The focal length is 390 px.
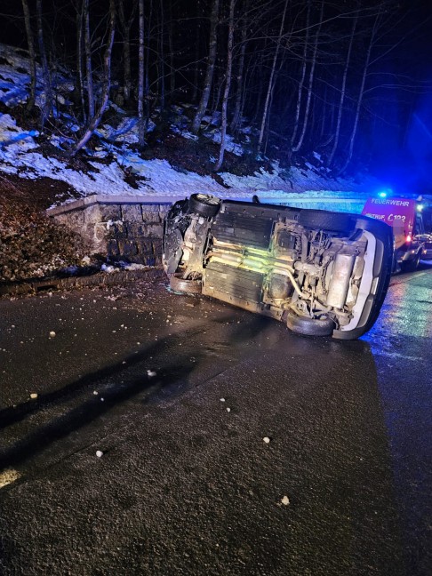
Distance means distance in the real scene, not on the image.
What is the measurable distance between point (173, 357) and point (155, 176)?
10537 mm

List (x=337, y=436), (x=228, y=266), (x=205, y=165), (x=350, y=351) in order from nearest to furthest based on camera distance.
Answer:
(x=337, y=436), (x=350, y=351), (x=228, y=266), (x=205, y=165)

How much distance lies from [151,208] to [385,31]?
25733mm

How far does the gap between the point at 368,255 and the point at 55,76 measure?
55.7ft

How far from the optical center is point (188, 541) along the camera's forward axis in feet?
7.25

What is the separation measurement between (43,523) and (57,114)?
15293 mm

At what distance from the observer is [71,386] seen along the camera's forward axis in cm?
382

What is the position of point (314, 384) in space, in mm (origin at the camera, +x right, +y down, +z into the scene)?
(1070, 1051, 4219)

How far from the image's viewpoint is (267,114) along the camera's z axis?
21891 mm

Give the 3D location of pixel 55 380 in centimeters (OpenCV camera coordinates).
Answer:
(-162, 94, 390)

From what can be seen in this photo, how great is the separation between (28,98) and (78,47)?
270cm

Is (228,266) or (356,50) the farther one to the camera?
(356,50)

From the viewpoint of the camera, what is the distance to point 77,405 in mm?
3504

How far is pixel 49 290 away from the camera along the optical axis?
22.8 feet

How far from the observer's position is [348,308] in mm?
5367

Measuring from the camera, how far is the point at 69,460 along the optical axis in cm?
280

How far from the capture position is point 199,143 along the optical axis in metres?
17.5

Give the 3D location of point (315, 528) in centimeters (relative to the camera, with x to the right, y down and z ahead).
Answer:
(61, 147, 237)

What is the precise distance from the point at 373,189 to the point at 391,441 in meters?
26.9

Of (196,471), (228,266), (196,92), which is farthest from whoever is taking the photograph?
(196,92)

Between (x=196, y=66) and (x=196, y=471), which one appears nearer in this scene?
(x=196, y=471)

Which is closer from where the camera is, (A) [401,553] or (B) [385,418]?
(A) [401,553]

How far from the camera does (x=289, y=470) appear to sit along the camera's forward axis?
2854 millimetres
